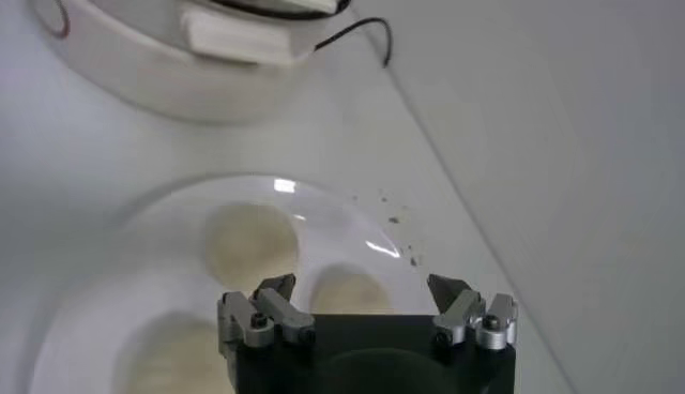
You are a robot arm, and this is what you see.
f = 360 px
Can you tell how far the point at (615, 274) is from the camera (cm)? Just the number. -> 38.6
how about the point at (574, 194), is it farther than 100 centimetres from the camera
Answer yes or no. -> no
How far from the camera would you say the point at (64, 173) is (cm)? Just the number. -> 28.8
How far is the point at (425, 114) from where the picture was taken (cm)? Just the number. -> 57.1
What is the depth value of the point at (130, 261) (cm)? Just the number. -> 25.9
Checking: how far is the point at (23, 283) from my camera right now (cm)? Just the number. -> 24.1
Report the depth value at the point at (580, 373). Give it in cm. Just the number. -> 42.9
